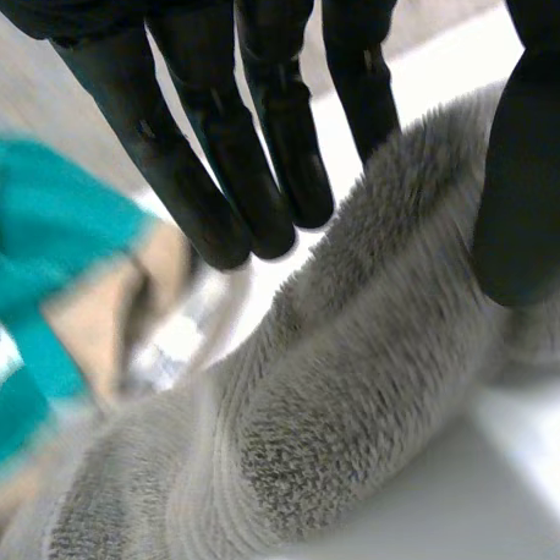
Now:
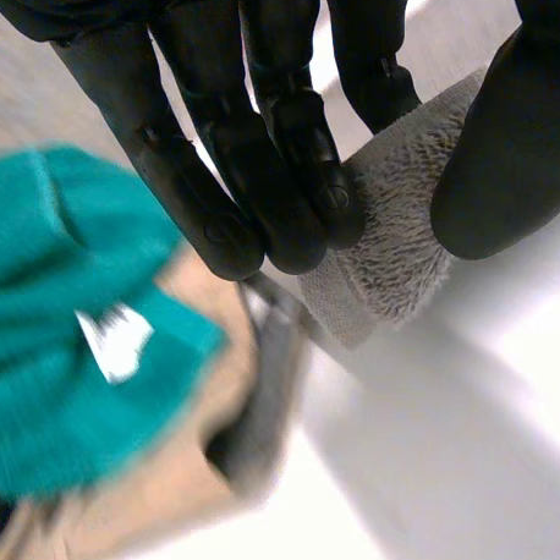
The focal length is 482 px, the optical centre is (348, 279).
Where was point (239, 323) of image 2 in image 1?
[102, 383]
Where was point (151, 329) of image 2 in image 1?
[20, 361]
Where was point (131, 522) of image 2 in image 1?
out of view
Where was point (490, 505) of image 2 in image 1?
out of view
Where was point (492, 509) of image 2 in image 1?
out of view
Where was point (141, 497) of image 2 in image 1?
out of view
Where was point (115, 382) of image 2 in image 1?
out of view
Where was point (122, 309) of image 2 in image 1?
out of view
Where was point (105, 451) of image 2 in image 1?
out of view
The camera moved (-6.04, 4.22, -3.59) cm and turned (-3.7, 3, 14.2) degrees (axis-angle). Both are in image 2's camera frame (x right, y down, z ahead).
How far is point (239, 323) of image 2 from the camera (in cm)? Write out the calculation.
Same point in image 1: (102, 383)
Lens distortion: small
Without the rotation = (102, 383) rotated by (3.7, -3, -14.2) degrees = (104, 414)
Disparity in x = 104 - 239 = -135 px
Pixels from centre = 104 - 348 = -244 px
Depth = (focal length * move right - pixels from centre * move ahead) / disparity = (482 * (-6.04) - (-244) * (-3.59)) / (-135) = (-2911.28 - 875.96) / (-135) = -3787.24 / (-135) = 28.1 cm
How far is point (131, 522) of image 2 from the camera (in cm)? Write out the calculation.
Same point in image 1: out of view, so can't triangulate
Depth ~ 21.4 cm
